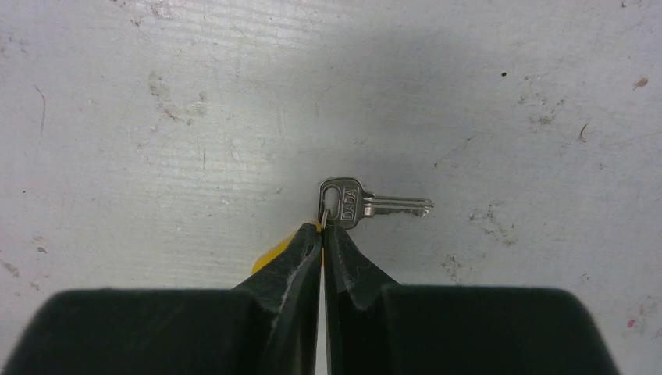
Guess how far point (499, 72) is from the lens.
Roughly 14.0 cm
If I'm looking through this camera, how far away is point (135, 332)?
Roughly 3.1 cm
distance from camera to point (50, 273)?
Roughly 16.7 cm
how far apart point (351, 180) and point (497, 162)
Roughly 6.7 cm
